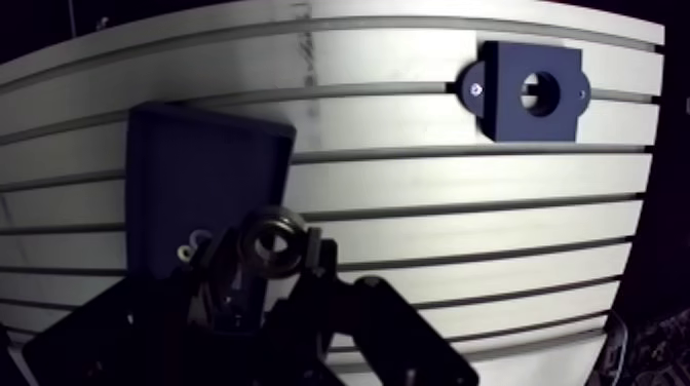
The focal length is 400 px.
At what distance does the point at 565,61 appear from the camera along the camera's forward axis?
0.245 metres

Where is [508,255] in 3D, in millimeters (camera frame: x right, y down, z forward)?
(157, 48, 343)

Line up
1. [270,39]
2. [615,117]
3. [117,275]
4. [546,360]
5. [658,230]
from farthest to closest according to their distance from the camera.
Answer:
1. [658,230]
2. [546,360]
3. [117,275]
4. [615,117]
5. [270,39]

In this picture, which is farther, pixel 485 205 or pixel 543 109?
pixel 485 205

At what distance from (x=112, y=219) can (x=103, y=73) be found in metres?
0.132

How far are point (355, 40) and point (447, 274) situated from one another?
21.6cm

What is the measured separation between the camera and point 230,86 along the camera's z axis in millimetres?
275

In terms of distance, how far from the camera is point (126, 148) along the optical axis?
26.0 cm

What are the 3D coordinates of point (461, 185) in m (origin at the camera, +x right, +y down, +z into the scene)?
(0.098, -0.015, 0.310)

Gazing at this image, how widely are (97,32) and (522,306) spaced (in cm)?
46.9

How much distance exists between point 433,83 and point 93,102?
27.7cm

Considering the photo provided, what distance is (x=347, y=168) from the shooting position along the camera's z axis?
304 millimetres

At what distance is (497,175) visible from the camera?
12.10 inches

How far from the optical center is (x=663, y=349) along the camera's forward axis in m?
1.503

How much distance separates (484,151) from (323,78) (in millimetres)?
140

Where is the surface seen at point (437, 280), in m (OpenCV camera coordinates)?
(0.088, 0.070, 0.348)

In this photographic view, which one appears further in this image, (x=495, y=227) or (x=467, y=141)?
(x=495, y=227)

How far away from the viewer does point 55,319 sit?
0.372 metres

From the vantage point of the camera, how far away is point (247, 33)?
26.5 cm

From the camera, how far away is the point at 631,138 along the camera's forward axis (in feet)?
0.961

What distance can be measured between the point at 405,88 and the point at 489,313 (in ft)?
0.776

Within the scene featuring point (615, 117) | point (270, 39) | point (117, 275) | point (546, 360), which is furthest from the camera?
point (546, 360)

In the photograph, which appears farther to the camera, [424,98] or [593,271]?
[593,271]
